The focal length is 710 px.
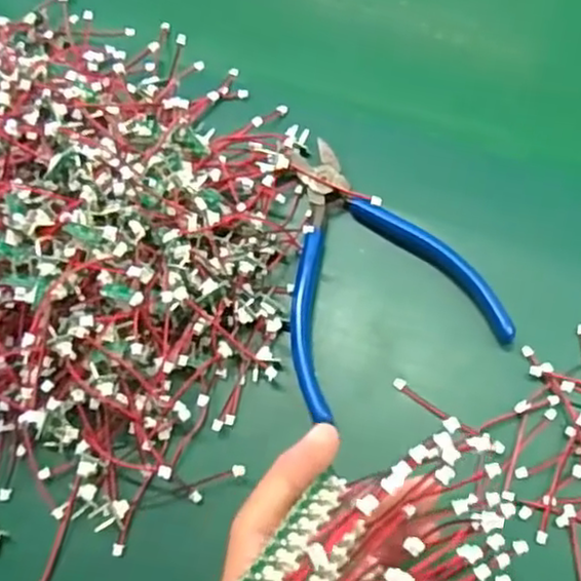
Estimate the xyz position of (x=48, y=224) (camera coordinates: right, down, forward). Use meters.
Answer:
(-0.104, -0.028, 0.333)

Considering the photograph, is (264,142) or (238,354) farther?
(264,142)

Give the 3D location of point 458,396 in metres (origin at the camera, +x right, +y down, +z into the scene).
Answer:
(0.079, 0.050, 0.321)

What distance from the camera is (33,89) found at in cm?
37.3

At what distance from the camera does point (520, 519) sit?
0.961 ft

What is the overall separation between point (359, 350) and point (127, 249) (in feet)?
0.373

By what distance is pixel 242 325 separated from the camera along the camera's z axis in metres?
0.348

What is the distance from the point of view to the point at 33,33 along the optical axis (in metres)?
0.429

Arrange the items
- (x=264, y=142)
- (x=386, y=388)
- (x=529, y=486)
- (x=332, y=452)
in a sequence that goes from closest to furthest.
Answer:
(x=332, y=452)
(x=529, y=486)
(x=386, y=388)
(x=264, y=142)

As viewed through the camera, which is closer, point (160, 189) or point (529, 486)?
point (529, 486)

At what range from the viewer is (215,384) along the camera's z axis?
34.0cm

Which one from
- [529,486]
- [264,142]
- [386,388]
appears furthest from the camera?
[264,142]

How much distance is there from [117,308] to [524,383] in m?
0.188

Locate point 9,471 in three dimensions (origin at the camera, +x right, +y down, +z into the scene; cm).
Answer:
(-12.4, 8.3, 33.5)

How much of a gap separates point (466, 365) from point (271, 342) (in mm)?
94

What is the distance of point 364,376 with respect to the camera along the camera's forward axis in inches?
13.05

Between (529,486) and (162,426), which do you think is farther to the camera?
(162,426)

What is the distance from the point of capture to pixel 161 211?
34.2cm

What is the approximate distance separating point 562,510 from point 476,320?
96 millimetres

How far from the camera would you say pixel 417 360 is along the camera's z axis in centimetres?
33.1

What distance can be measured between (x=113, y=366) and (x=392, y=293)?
0.435ft

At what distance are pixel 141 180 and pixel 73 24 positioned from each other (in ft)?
0.477

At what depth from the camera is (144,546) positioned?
1.052ft
